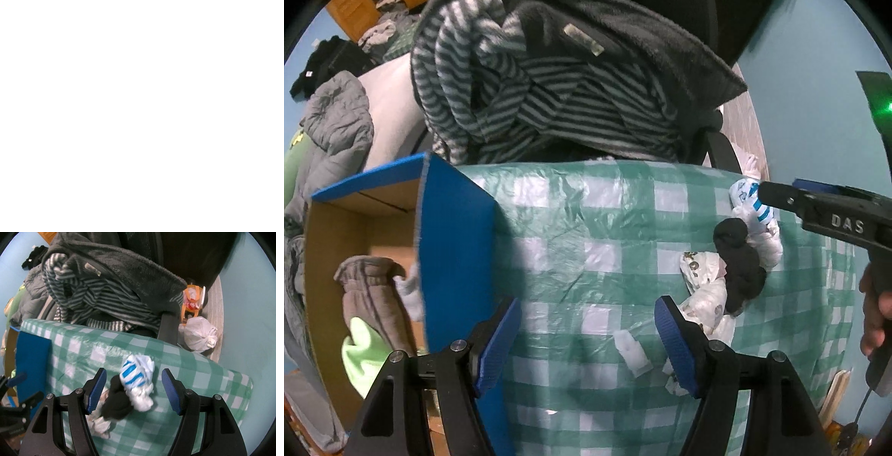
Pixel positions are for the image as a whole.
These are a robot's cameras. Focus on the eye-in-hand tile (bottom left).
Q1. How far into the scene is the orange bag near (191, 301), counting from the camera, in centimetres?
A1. roughly 55 centimetres

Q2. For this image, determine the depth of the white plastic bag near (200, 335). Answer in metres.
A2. roughly 0.48 metres

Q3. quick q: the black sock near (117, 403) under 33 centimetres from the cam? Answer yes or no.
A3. yes

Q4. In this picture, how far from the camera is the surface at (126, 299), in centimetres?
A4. roughly 32 centimetres

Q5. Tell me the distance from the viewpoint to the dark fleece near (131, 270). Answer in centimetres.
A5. roughly 19 centimetres

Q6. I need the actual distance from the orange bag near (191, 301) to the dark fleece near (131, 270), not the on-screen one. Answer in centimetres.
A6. roughly 52 centimetres

